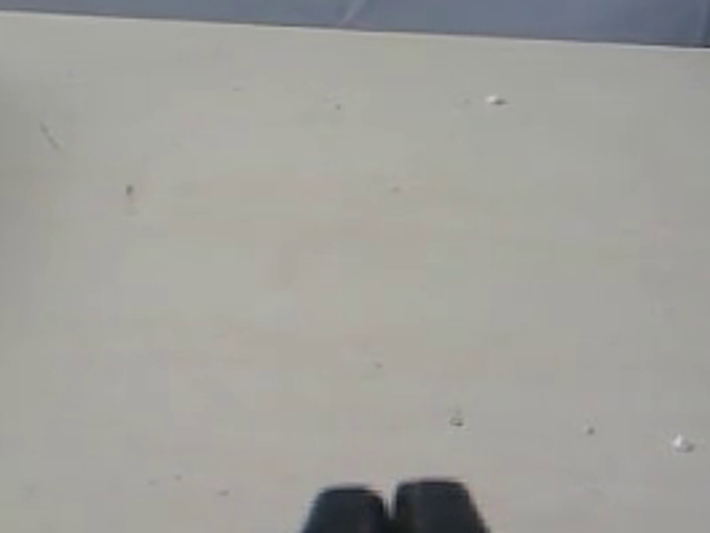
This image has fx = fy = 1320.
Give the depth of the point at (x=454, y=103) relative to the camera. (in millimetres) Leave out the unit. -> 626
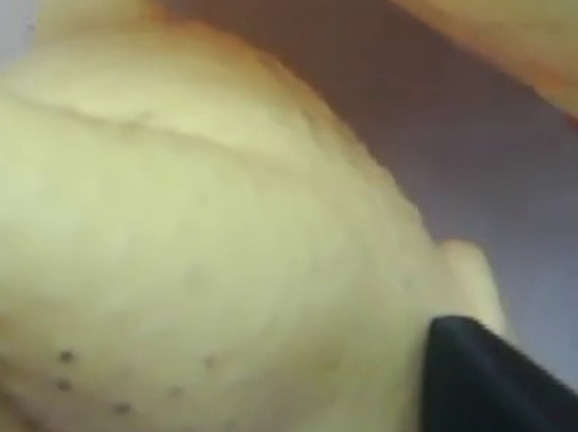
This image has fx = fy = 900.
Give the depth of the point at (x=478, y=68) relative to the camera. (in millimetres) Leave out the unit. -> 188
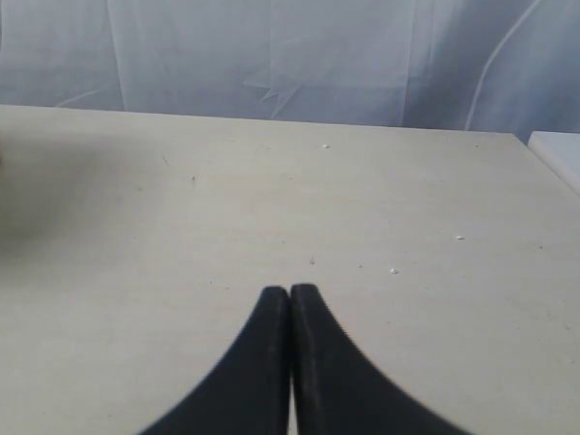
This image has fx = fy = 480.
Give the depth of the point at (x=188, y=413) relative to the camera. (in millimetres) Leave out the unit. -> 69
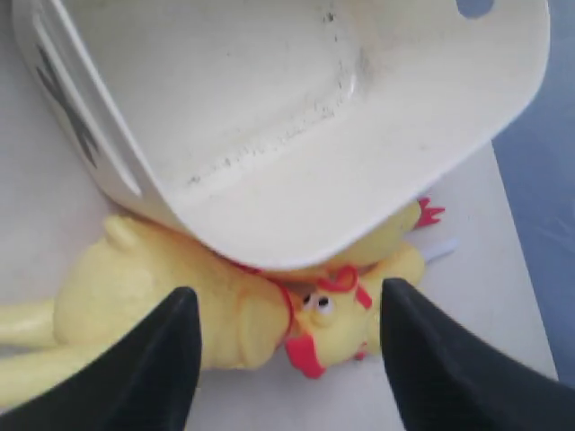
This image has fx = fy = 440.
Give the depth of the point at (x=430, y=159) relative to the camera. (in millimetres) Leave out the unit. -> 235
